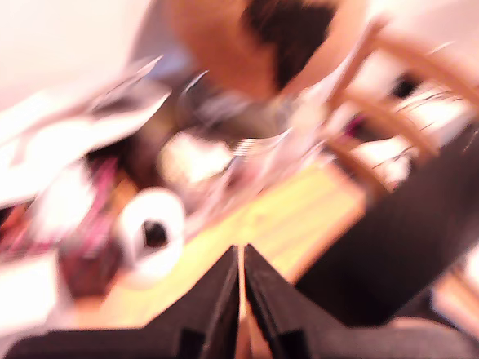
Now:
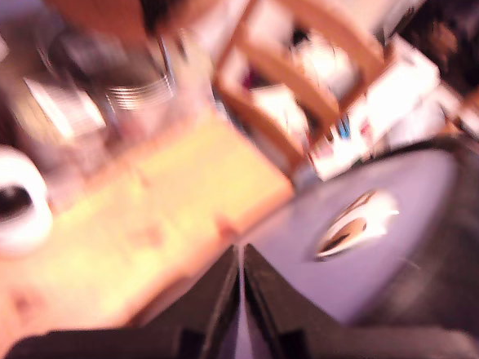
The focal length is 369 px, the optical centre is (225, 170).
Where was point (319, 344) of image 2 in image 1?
on the gripper
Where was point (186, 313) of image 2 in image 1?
on the gripper
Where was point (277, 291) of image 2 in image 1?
on the gripper
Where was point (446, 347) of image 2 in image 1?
on the gripper
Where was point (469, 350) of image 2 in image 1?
on the gripper
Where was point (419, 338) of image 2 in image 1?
on the gripper
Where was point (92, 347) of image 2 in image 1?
on the gripper
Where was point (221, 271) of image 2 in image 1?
on the gripper
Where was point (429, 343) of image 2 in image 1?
on the gripper
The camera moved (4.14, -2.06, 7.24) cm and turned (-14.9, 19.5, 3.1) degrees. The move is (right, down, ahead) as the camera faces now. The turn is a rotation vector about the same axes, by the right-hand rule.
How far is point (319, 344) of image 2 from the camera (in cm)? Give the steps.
Same point in image 1: it moves with the camera, so can't triangulate
Depth: about 5.4 cm
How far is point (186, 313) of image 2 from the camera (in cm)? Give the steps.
Same point in image 1: it moves with the camera, so can't triangulate
Depth: about 8.6 cm
